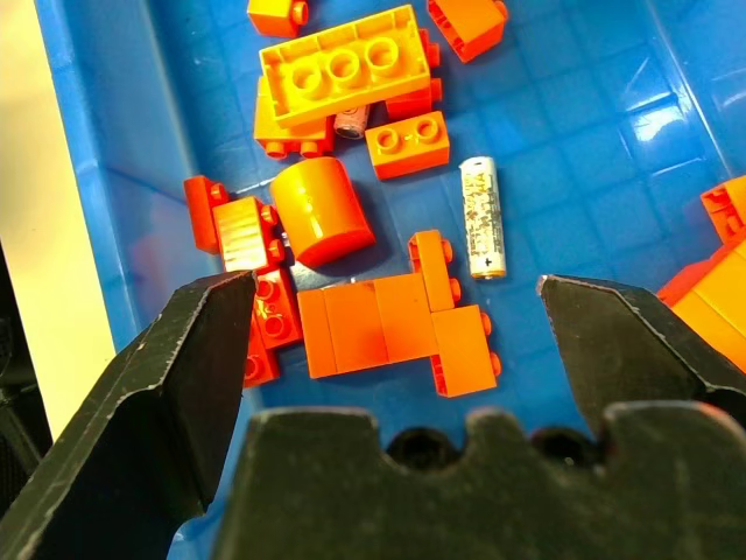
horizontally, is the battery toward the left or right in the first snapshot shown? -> Right
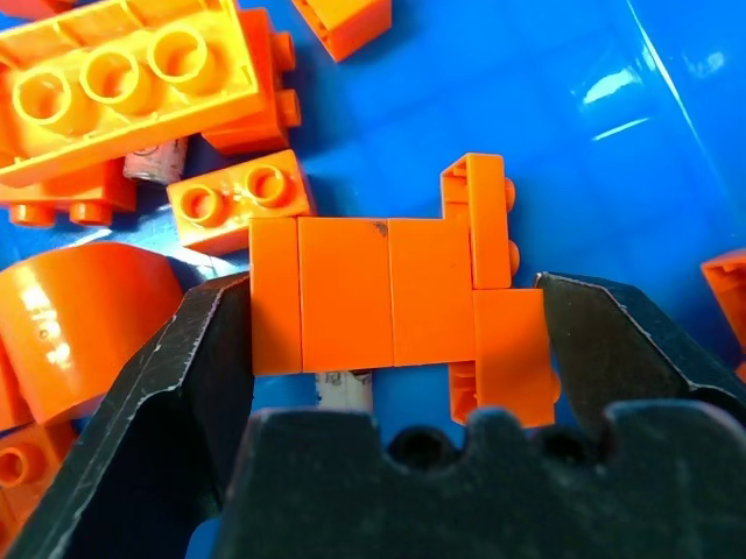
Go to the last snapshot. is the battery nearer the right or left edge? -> Left
